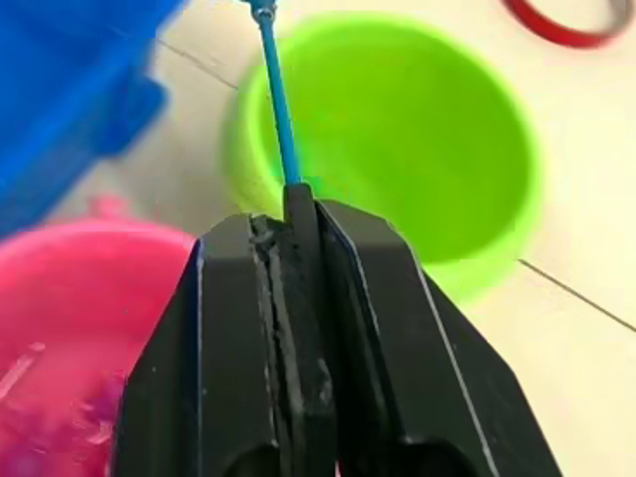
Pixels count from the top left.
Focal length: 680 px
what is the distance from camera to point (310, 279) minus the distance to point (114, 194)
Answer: -21.3 centimeters
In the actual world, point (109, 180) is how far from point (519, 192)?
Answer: 17.1 centimeters
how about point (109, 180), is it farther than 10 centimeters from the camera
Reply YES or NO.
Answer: YES
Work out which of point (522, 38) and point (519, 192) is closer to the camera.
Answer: Point (519, 192)
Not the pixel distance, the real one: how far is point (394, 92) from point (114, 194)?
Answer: 13.1 centimeters
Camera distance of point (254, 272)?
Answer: 7.1 centimeters
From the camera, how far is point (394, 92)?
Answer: 29.6 centimeters
